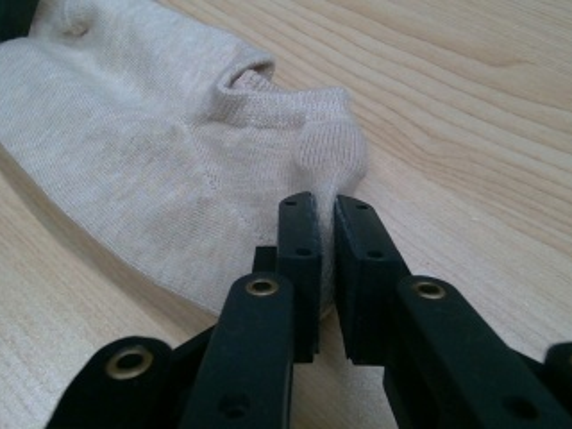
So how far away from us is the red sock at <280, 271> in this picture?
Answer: I don't see a red sock.
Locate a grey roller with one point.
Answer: I can't find the grey roller in this picture.
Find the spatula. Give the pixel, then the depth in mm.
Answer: No spatula in view, so I can't say.
